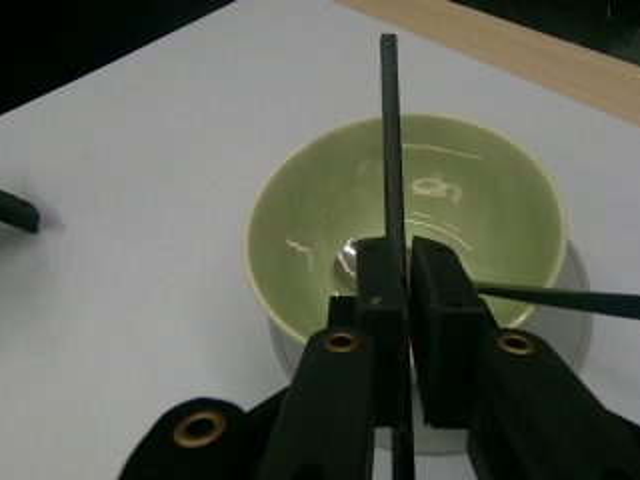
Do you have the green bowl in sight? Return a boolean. True
